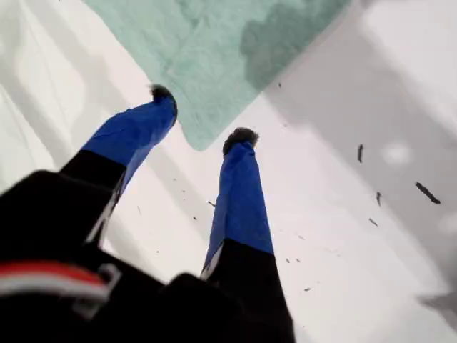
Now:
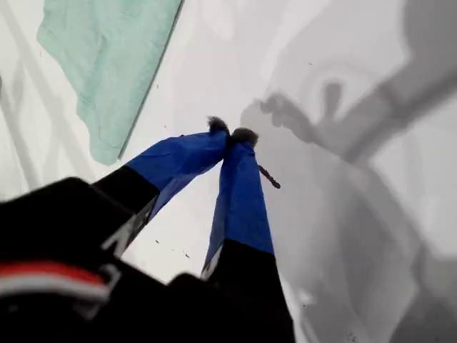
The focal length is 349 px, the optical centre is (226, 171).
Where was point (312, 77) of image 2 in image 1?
out of view
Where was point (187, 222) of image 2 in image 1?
[311, 214]
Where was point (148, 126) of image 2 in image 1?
[264, 120]
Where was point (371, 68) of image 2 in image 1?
out of view
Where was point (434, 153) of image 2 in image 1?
out of view
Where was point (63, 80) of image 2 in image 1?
[120, 50]
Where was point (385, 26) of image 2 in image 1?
out of view
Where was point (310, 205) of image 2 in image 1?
out of view
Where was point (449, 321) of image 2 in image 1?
out of view
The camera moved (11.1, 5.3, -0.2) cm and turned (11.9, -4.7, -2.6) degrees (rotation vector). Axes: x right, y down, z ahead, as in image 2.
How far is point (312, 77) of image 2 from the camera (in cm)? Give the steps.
In image 1: out of view, so can't triangulate
Depth: about 15.7 cm
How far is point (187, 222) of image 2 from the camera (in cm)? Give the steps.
In image 1: (311, 214)
Lens distortion: small
Without the rotation = (311, 214) rotated by (-11.9, 4.7, 2.6) degrees = (343, 298)
Shift in x = 343 - 187 = 156 px
Pixels from centre = 343 - 226 = 117 px
Depth = (focal length * move right - pixels from centre * move ahead) / shift = (349 * 11.1 - 117 * (-0.2)) / 156 = (3873.9 - (-23.4)) / 156 = 3897.3 / 156 = 25.0 cm
